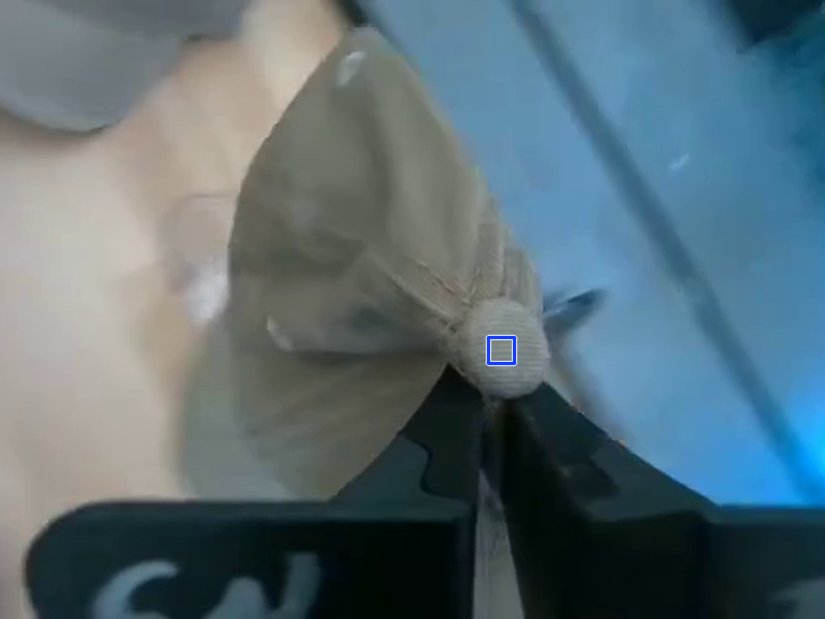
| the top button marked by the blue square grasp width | 15 millimeters. |
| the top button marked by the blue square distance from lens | 91 millimeters. |
